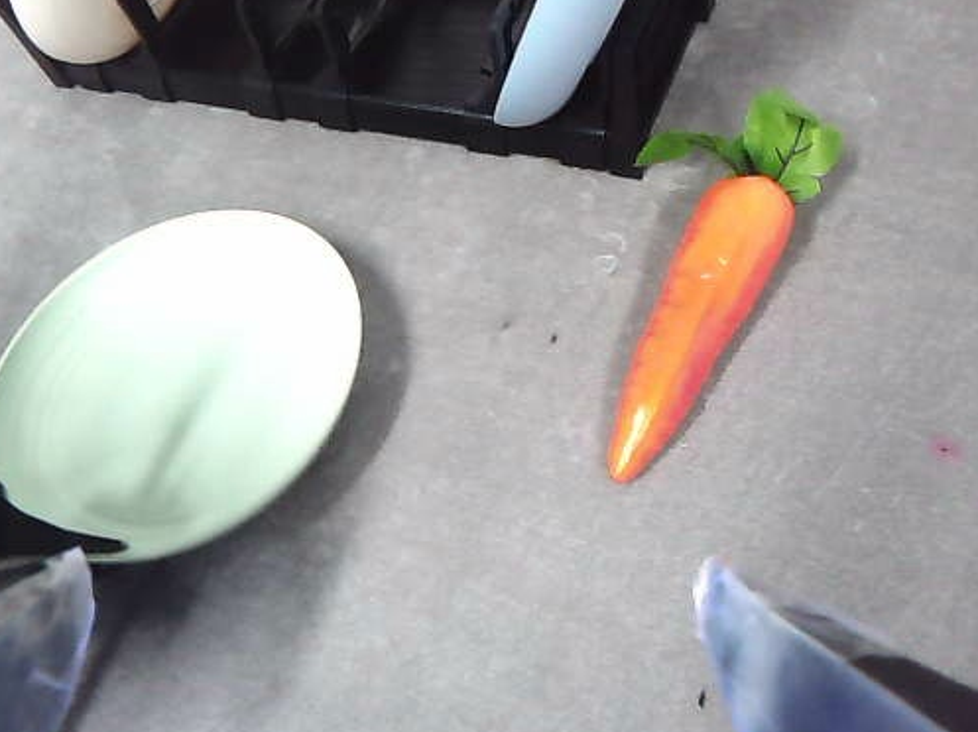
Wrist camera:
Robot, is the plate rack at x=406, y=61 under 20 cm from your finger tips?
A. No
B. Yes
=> A
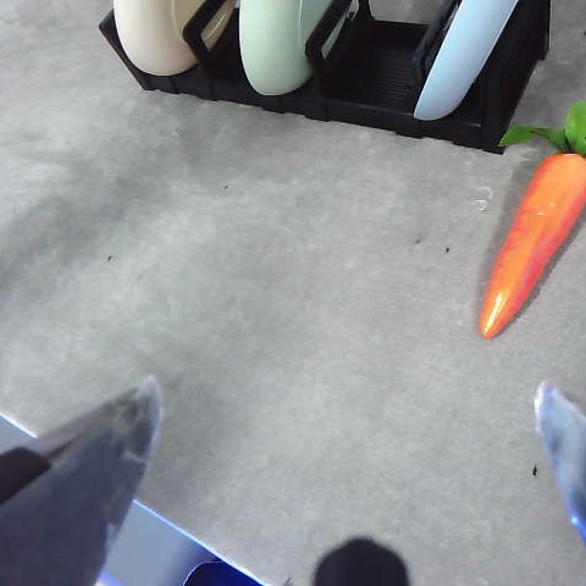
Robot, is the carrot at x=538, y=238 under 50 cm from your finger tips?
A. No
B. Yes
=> B
